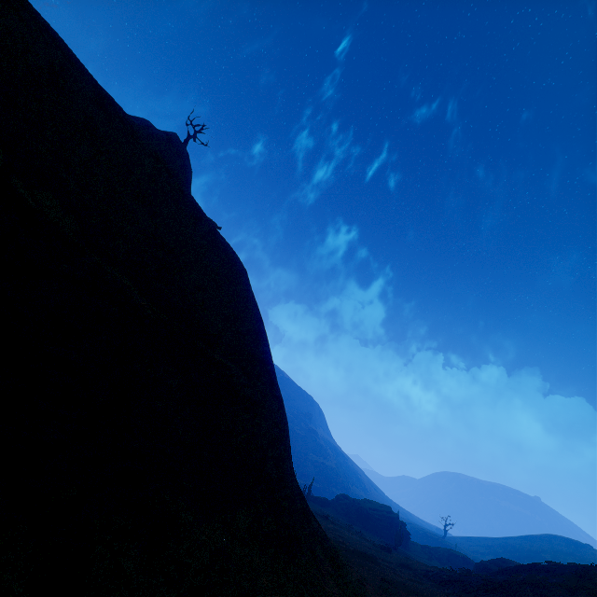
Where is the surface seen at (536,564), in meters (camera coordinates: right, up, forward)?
(18.39, -20.55, 23.03)

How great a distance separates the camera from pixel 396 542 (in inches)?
1619

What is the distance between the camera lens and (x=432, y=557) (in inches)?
2131

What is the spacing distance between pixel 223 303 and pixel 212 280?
1306 millimetres

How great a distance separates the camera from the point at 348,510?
55.4 m

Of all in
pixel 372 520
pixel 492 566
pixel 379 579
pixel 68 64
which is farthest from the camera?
pixel 372 520

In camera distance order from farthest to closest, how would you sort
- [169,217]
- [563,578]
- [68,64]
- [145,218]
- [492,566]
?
[492,566] → [563,578] → [169,217] → [145,218] → [68,64]

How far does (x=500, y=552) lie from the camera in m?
78.6

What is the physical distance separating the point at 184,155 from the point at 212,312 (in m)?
16.3

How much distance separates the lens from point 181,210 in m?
14.7

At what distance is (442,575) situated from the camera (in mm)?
23031

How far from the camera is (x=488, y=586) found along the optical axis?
17.8 meters

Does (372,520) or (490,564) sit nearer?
(490,564)

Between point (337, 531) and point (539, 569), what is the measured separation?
15.9m

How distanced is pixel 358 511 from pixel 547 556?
59.9 meters

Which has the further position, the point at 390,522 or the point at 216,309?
the point at 390,522

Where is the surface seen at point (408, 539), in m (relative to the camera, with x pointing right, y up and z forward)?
(20.06, -44.13, 54.62)

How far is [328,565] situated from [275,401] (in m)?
5.97

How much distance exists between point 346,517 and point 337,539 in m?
37.8

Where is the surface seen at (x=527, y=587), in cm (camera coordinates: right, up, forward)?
(1278, -1611, 1666)

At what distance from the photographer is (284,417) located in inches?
535

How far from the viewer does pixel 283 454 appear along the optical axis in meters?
12.0

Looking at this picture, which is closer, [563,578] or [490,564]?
[563,578]
